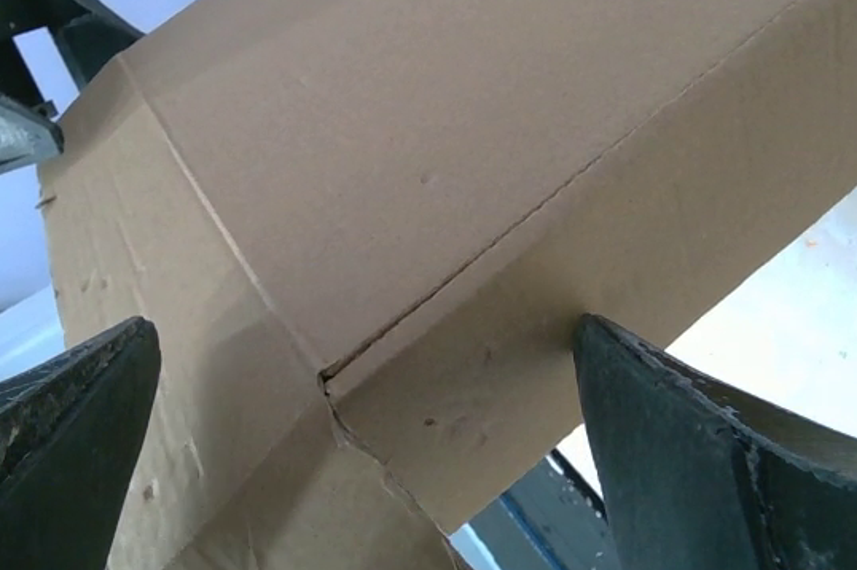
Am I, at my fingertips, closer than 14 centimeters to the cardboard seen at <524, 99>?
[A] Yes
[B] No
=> A
